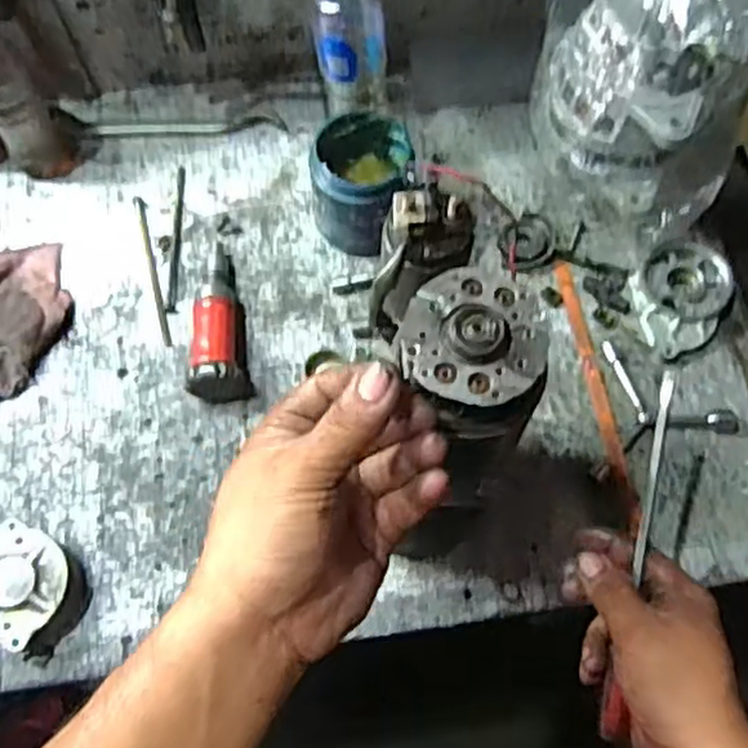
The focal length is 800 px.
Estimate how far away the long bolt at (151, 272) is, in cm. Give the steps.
Opposite edges: (138, 196), (169, 346)
Physical size across the view ≈ 14.5 cm
Size in the image = √((169 − 138)² + (346 − 196)²) = 153 px
Distance = focal length × physical size / size in the image = 800 × 14.5 / 153 = 75.8 cm
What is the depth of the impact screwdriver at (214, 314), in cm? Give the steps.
Opposite edges: (218, 243), (217, 404)
Physical size across the view ≈ 14.3 cm
Size in the image = √((218 − 217)² + (404 − 243)²) = 161 px
Distance = focal length × physical size / size in the image = 800 × 14.3 / 161 = 71.1 cm
